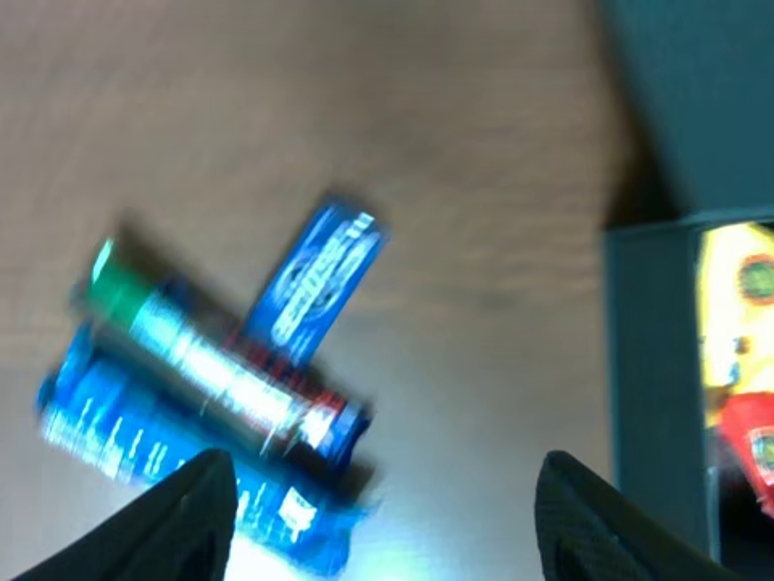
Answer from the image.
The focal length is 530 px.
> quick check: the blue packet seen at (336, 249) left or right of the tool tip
Left, judging by the image.
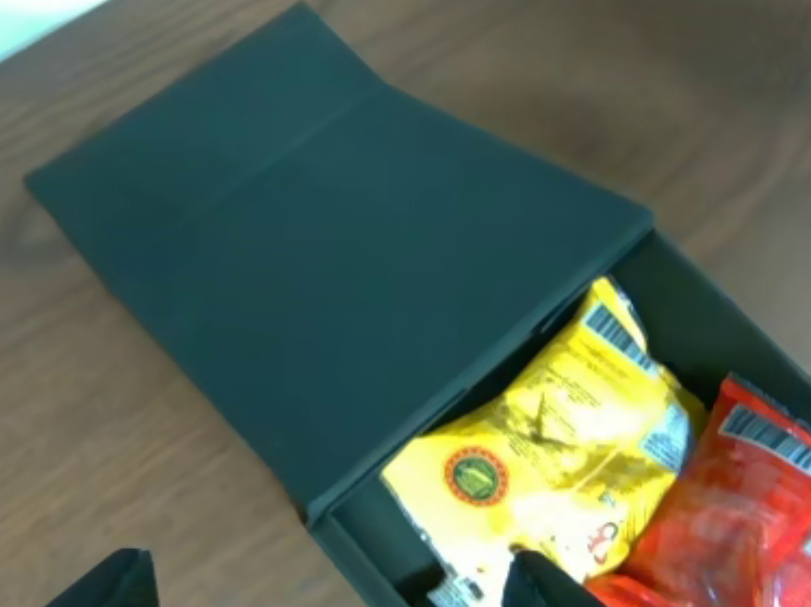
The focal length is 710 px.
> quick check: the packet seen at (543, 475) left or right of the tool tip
Right, judging by the image.
